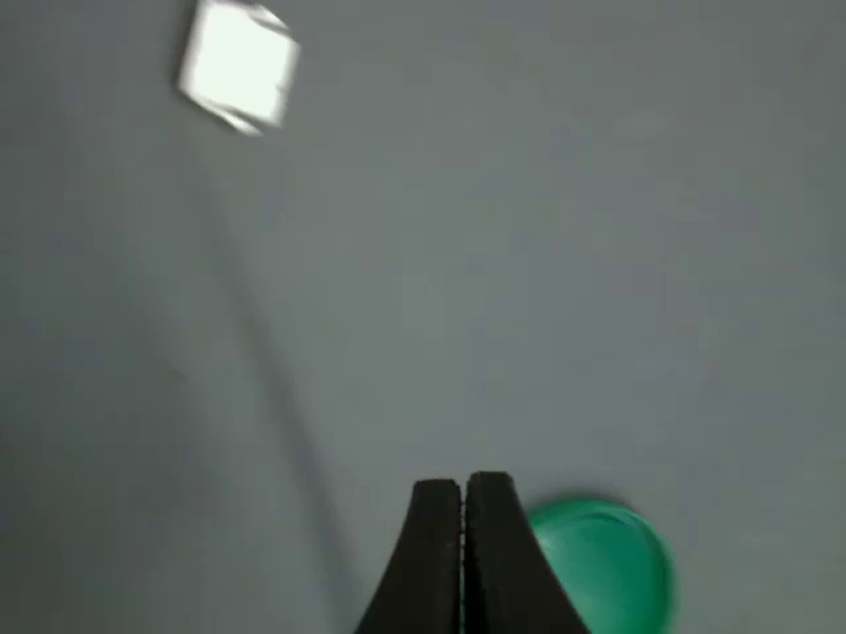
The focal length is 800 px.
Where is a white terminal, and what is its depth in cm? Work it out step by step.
Pixel: (241, 64)
Opposite edges: (183, 52), (292, 79)
Size in the image = sqrt((292 - 183)^2 + (79 - 52)^2) = 112 px
Actual size: about 2.9 cm
Distance = focal length * actual size / size in the image = 800 * 2.9 / 112 = 20.7 cm
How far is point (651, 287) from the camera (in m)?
0.285
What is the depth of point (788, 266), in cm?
30.6
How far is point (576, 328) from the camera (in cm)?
27.8
